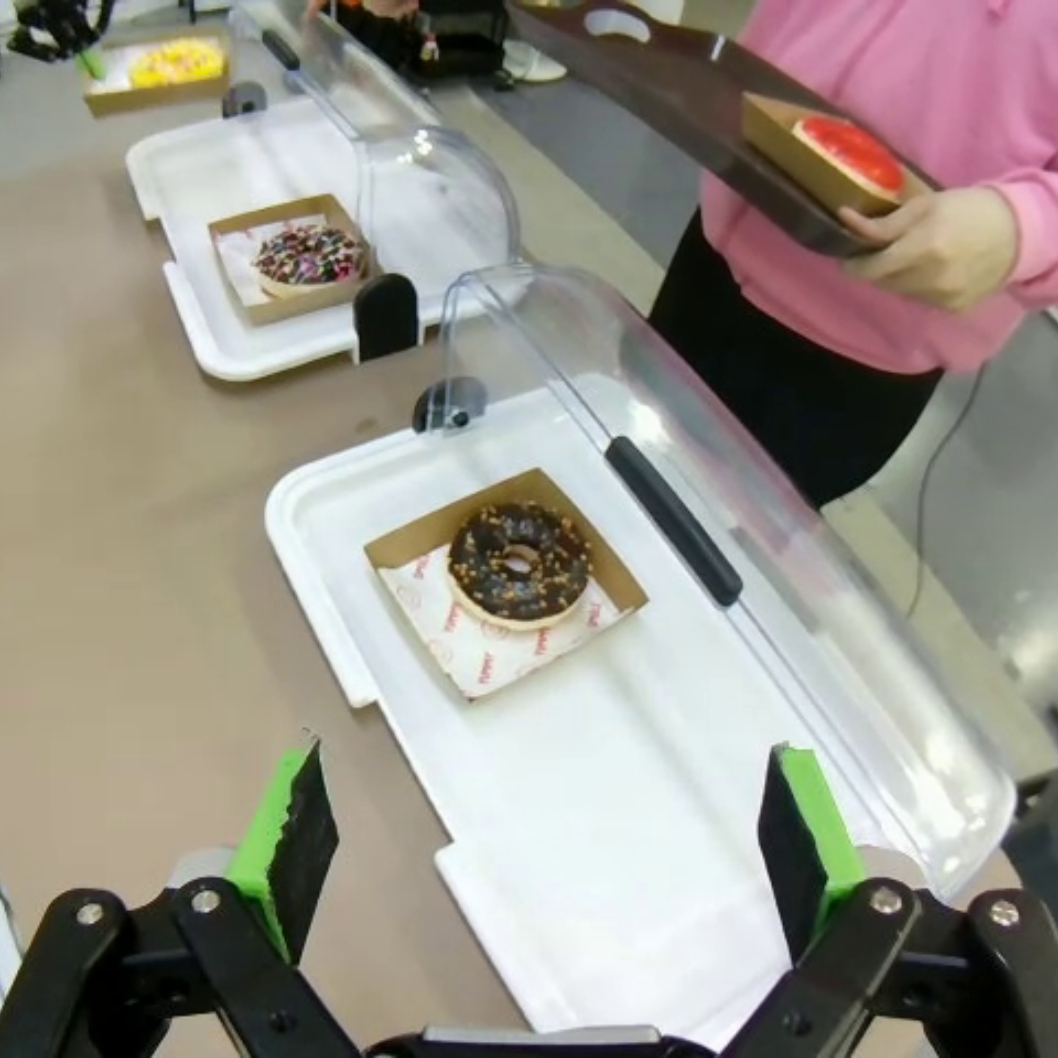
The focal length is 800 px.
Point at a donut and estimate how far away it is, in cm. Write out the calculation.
Pixel: (516, 563)
Endpoints: (448, 566), (589, 566)
Size in pixels = 589 − 448 = 141 px
True size ≈ 9.3 cm
Distance from the camera = focal length × true size / size in pixels = 800 × 9.3 / 141 = 52.8 cm
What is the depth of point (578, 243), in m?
2.322
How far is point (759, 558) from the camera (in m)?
0.350
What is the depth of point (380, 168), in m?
0.538
